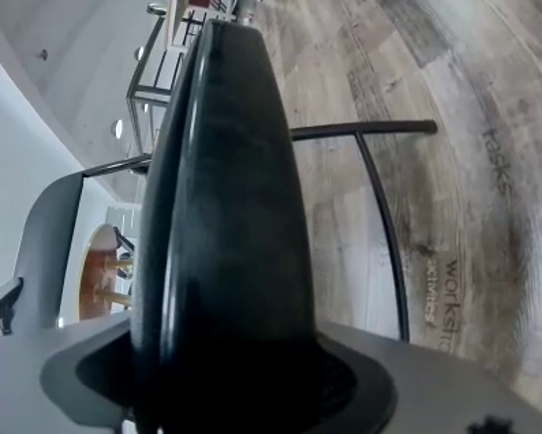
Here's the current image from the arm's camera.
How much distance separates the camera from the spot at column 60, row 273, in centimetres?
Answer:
It's roughly 26.9 centimetres from the lens.
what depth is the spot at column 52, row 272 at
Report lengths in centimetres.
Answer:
That's 26.5 centimetres.
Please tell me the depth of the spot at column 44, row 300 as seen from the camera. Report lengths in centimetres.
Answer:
Somewhere near 24.2 centimetres.
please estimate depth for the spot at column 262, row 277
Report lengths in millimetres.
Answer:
85 millimetres or so.
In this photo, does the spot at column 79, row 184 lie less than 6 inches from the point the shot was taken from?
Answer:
no
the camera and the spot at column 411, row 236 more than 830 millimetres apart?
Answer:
no
